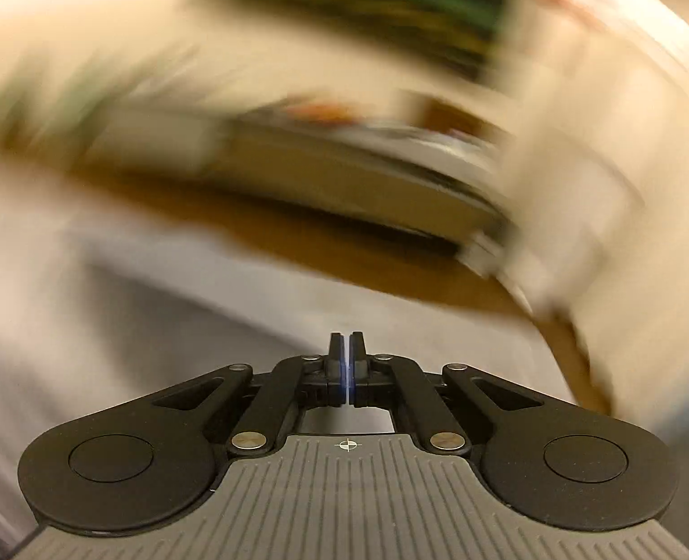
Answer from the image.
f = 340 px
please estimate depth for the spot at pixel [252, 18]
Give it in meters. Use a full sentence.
The camera is separated from the spot at pixel [252, 18] by 0.935 meters.
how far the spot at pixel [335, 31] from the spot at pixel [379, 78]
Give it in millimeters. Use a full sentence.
The spot at pixel [335, 31] and the spot at pixel [379, 78] sit about 269 millimeters from each other.
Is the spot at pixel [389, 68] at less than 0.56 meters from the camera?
no
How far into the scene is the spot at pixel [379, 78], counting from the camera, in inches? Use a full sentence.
Along the camera's viewing axis, the spot at pixel [379, 78] is 43.5 inches out.
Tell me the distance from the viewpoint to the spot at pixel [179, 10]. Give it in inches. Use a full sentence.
The spot at pixel [179, 10] appears at a camera distance of 34.2 inches.
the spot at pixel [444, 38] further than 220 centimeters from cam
no
